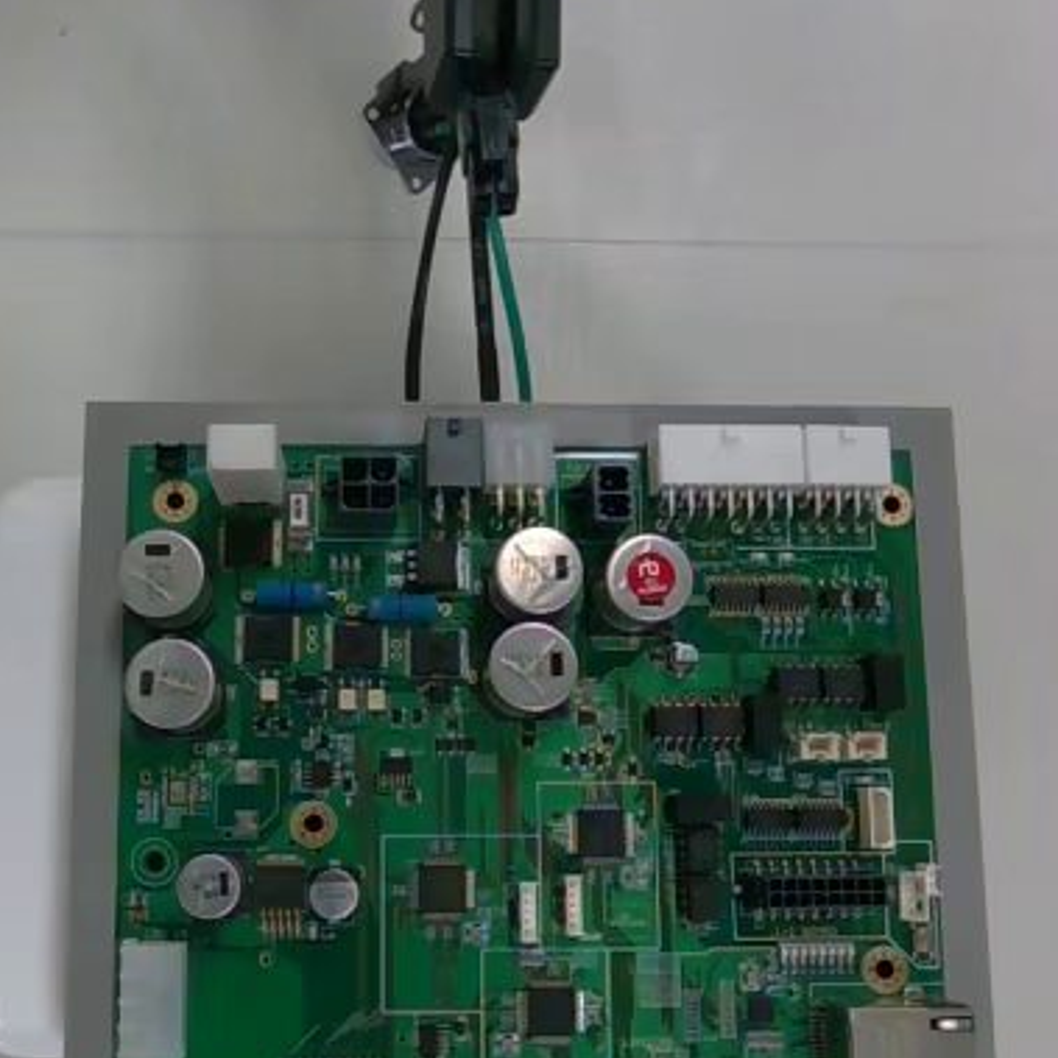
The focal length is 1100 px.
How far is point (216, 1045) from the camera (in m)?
0.22
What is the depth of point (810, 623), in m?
0.23
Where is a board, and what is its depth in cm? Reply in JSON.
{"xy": [355, 841], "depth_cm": 22.8}
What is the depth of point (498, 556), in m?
0.22
